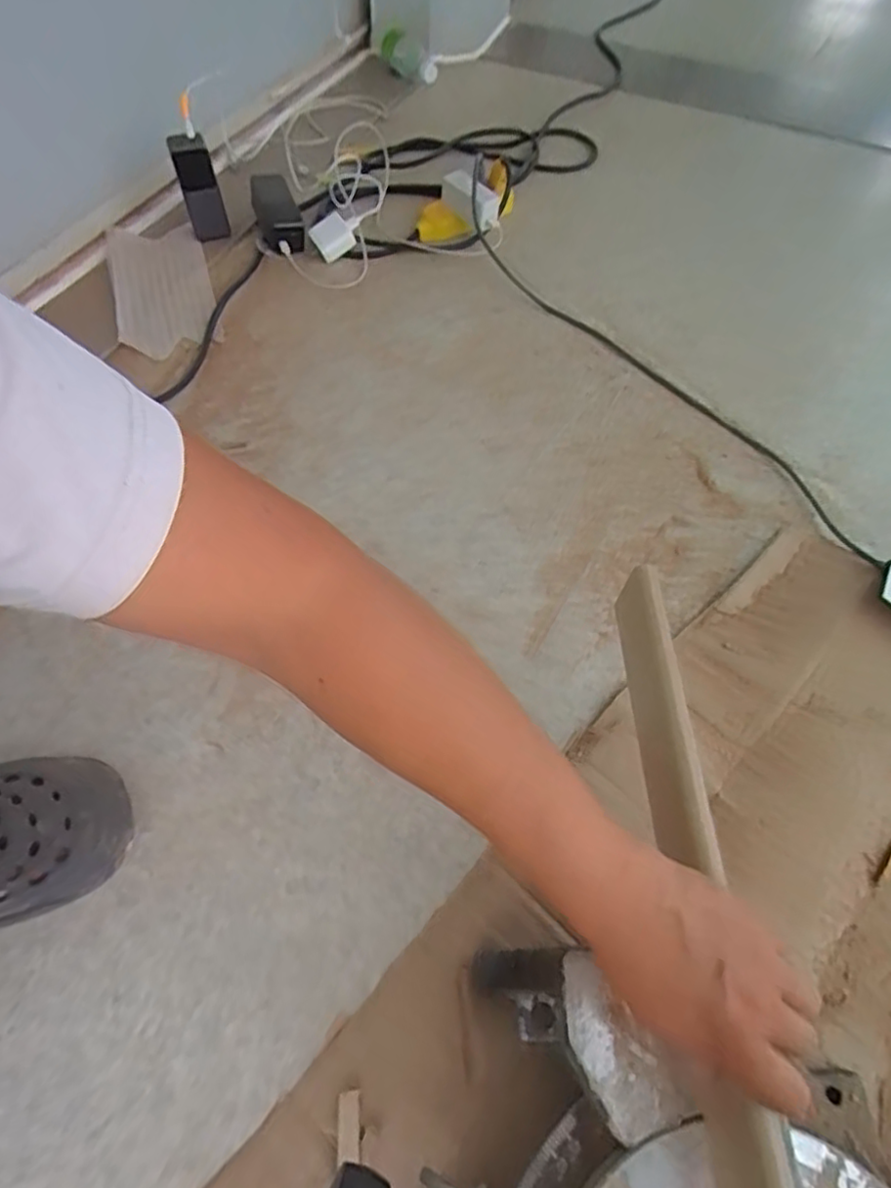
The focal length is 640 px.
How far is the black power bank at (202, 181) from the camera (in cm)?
95.1
